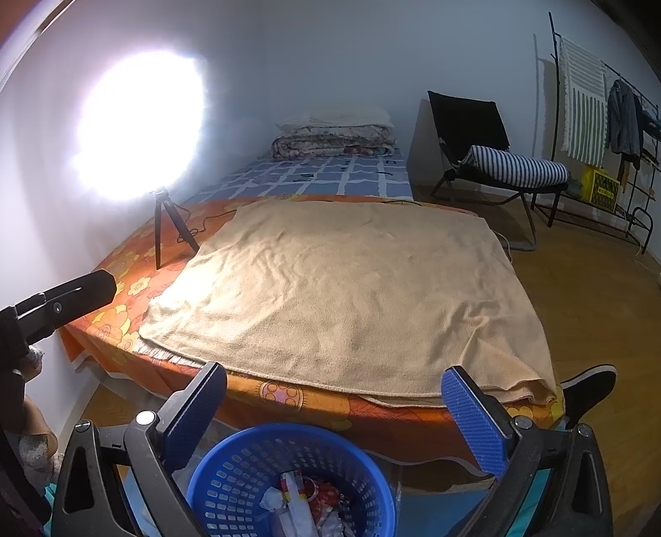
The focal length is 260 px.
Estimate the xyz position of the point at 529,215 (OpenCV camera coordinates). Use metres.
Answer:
(1.125, -0.330, 1.139)

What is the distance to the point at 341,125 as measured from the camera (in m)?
1.341

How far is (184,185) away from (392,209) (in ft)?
3.155

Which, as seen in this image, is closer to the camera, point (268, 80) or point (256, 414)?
point (256, 414)

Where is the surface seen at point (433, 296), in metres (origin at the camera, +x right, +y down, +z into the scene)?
(0.159, 0.042, 0.376)

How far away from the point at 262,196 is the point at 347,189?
29.8cm

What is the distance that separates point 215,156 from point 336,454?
1.396 m

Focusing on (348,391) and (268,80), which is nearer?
(348,391)

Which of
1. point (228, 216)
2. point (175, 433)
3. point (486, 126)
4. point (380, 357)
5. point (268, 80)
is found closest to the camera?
point (175, 433)

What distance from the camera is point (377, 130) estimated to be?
4.361 ft

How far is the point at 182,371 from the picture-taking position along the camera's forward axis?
298mm

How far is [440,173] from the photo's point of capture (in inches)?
70.89

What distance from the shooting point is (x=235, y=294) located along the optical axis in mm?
409

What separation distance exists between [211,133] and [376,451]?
56.88 inches

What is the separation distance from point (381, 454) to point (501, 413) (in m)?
0.341

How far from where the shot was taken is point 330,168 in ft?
3.928

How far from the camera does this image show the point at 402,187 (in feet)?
2.942

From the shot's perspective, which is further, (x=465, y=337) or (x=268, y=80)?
(x=268, y=80)

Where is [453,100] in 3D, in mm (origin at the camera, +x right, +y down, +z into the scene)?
(844, -1193, 1387)

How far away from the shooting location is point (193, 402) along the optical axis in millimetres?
78

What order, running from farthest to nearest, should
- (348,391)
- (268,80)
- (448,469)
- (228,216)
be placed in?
(268,80)
(228,216)
(448,469)
(348,391)

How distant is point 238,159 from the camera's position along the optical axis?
1.387 meters

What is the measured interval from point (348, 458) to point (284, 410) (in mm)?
109
